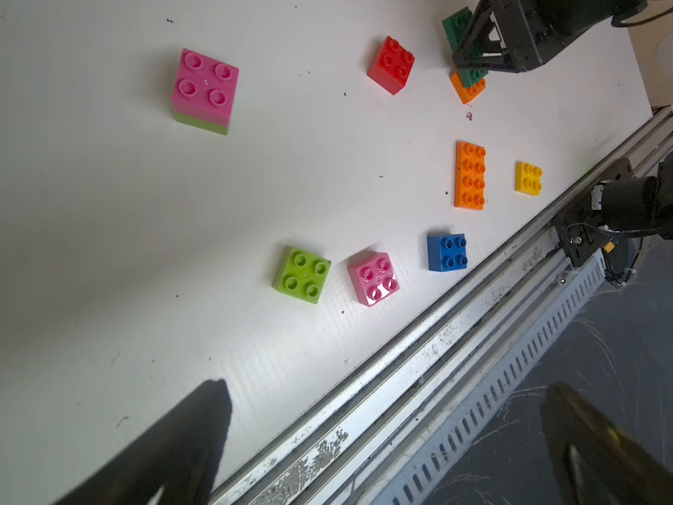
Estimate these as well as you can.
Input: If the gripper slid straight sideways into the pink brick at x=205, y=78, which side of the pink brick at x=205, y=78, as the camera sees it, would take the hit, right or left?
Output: Right.
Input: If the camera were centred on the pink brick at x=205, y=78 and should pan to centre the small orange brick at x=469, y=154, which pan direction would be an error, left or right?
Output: Left.
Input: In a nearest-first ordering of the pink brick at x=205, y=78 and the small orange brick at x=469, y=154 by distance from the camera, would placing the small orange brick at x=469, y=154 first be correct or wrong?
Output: Wrong.
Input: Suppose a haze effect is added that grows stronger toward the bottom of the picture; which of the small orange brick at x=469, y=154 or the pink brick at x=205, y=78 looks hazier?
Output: The small orange brick.
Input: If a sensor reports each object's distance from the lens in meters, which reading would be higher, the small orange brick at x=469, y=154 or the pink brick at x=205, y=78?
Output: The small orange brick.
